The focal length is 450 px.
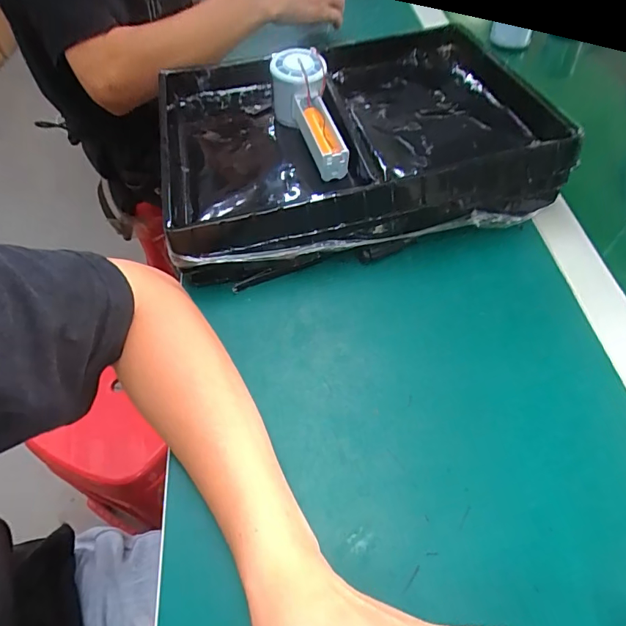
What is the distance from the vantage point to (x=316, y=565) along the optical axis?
0.251 meters

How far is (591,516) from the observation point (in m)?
0.293

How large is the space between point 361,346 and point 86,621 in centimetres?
35.9

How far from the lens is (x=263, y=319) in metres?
0.401

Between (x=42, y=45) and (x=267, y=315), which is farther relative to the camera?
(x=42, y=45)

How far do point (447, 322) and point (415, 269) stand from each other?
0.060 meters

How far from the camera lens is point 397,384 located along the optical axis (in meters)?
0.359

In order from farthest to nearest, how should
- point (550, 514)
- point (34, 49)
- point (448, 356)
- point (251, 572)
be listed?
point (34, 49)
point (448, 356)
point (550, 514)
point (251, 572)

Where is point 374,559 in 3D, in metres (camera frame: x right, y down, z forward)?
(0.039, 0.158, 0.290)

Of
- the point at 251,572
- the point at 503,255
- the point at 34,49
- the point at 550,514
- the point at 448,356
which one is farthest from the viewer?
the point at 34,49

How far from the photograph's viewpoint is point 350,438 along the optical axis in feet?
1.096

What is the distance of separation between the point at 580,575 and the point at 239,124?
513mm

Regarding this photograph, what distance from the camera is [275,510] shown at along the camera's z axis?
0.265 meters

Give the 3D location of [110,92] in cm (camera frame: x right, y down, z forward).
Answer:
(-25.2, -27.4, 56.3)

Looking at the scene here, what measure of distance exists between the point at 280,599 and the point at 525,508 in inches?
6.88

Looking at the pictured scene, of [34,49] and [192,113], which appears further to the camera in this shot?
[34,49]

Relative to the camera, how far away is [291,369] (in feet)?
1.220

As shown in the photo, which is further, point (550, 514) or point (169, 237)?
point (169, 237)

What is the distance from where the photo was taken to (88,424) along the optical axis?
0.693m

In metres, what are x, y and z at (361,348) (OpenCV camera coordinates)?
(0.040, 0.030, 0.378)

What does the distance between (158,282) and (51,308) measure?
3.77 inches

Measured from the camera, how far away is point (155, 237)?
3.271ft

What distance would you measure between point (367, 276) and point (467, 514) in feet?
0.695
